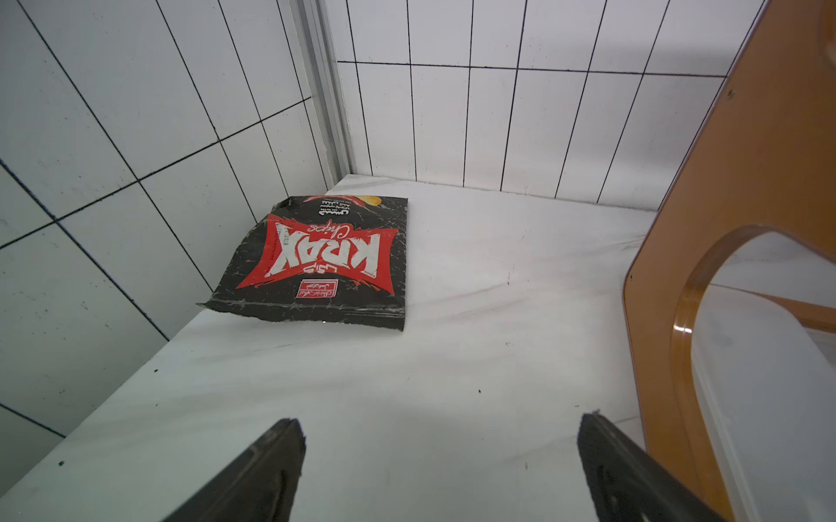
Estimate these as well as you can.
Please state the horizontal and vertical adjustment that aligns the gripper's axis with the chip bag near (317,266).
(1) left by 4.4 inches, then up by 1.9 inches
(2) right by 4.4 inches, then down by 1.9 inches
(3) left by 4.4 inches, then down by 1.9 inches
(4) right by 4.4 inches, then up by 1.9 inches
(3) left by 4.4 inches, then down by 1.9 inches
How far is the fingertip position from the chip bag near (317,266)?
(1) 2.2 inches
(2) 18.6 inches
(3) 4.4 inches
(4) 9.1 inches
(4) 9.1 inches
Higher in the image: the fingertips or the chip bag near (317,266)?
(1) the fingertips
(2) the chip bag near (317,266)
(2) the chip bag near (317,266)
